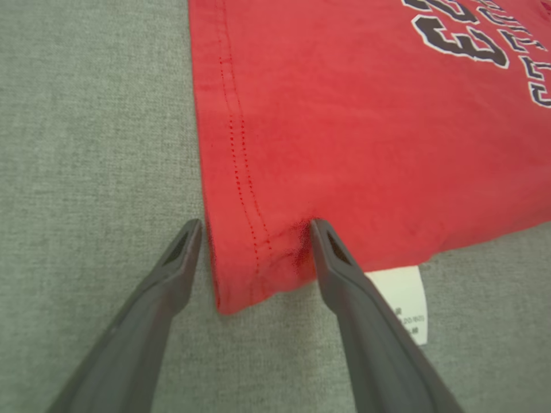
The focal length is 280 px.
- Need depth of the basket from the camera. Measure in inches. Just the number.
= Not visible.
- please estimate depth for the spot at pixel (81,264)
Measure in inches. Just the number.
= 3.3
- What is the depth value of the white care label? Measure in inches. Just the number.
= 4.5
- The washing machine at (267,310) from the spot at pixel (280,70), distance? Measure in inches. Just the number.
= Not in this picture.
